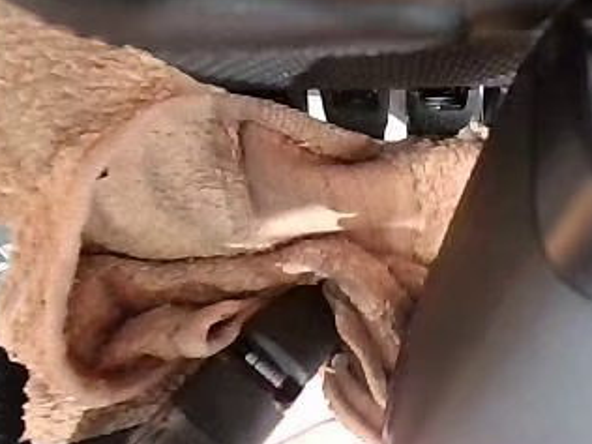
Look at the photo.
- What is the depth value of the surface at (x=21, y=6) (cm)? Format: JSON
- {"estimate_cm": 7.1}
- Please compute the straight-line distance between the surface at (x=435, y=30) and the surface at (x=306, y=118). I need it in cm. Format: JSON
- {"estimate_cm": 6.8}
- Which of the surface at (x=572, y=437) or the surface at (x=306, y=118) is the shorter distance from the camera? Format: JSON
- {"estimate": "surface at (x=572, y=437)"}
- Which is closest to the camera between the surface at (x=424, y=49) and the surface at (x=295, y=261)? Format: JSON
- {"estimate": "surface at (x=424, y=49)"}
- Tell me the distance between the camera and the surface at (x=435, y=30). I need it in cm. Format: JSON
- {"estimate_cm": 6.2}
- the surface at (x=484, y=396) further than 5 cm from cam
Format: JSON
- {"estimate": true}
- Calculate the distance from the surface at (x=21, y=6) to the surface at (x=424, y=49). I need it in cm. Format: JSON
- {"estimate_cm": 4.7}
